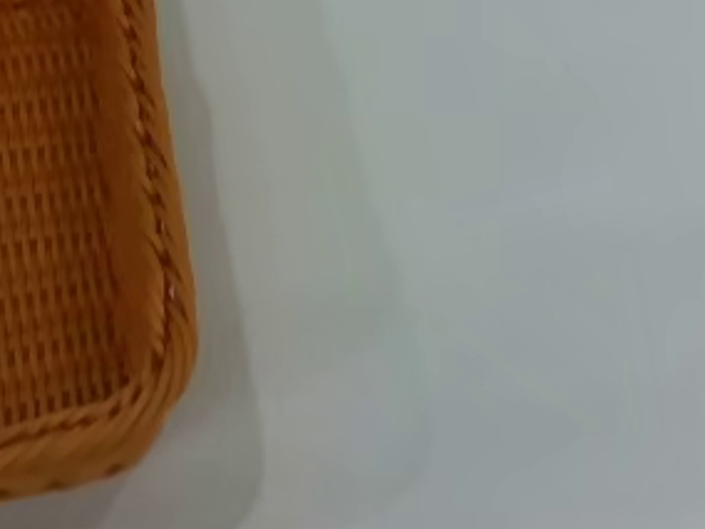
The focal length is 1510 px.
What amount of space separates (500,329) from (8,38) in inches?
9.70

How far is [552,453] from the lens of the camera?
1.669ft

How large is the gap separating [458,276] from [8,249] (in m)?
0.171

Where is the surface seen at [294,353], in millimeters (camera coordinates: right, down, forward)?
(-21, 32, 539)

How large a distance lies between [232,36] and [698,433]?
249mm

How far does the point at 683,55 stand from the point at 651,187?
63 mm

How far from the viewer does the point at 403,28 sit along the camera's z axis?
0.612 metres

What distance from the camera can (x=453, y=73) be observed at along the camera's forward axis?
1.960ft

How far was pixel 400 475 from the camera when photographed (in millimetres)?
510

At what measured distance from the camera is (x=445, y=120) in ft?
1.921

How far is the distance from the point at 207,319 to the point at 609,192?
15.5 centimetres

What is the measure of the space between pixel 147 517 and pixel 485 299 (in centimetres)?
14.2

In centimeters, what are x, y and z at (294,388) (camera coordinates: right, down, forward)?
(-2.1, 4.4, 53.1)

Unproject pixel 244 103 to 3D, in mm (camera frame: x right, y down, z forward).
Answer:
(-43, -65, 601)

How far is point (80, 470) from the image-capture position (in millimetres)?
471

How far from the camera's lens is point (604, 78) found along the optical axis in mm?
588

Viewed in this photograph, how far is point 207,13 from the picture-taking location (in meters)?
0.628

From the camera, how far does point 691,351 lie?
52.3cm
